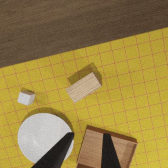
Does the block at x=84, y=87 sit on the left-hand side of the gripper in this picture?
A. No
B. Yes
B
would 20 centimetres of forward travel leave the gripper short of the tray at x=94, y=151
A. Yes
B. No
A
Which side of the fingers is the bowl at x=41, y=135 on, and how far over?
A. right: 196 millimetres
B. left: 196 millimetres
B
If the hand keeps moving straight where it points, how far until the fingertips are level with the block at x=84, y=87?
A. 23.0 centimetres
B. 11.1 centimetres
A
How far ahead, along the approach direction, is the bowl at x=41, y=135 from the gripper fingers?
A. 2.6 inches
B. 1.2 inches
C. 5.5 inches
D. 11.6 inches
D
